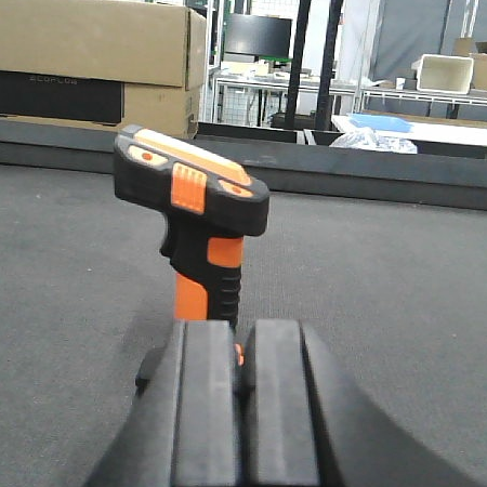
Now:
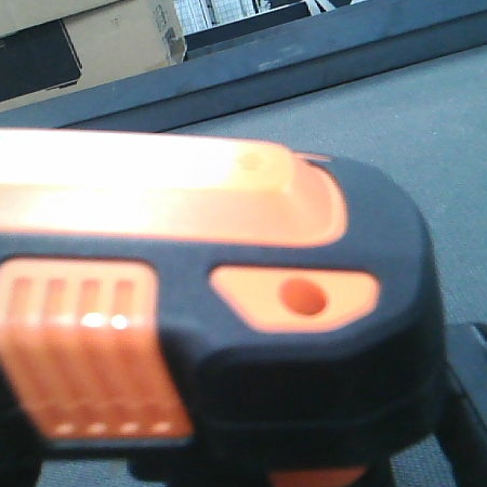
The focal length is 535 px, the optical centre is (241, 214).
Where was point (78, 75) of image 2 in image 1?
[119, 121]
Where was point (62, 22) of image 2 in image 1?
[123, 84]
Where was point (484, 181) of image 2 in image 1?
[346, 264]
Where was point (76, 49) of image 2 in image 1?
[125, 104]
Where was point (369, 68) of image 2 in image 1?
[315, 189]
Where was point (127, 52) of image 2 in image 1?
[158, 119]
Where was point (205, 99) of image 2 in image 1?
hidden
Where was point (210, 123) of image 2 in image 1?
hidden
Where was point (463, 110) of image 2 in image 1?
[357, 230]
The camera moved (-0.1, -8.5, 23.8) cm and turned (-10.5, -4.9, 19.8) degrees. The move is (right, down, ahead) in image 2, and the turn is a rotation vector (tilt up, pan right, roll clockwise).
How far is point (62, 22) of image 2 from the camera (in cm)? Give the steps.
Match in image 1: (123, 84)
Lens distortion: small
With the camera's turn undone = (123, 84) rotated by (10.5, 4.9, -19.8) degrees = (109, 23)
Parallax in x = 109 - 62 = 47 px
Pixels from centre = 109 - 241 = -132 px
Depth = (focal length * move right - pixels from centre * move ahead) / parallax = (535 * (-0.1) - (-132) * 23.8) / 47 = (-53.5 - (-3141.6)) / 47 = 3088.1 / 47 = 65.7 cm
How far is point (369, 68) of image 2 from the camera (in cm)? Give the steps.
Match in image 1: (315, 189)
Lens distortion: small
With the camera's turn undone = (315, 189) rotated by (10.5, 4.9, -19.8) degrees = (334, 56)
Parallax in x = 334 - 369 = -35 px
Pixels from centre = 334 - 241 = 93 px
Depth = (focal length * move right - pixels from centre * move ahead) / parallax = (535 * (-0.1) - 93 * 23.8) / (-35) = (-53.5 - 2213.4) / (-35) = -2266.9 / (-35) = 64.8 cm
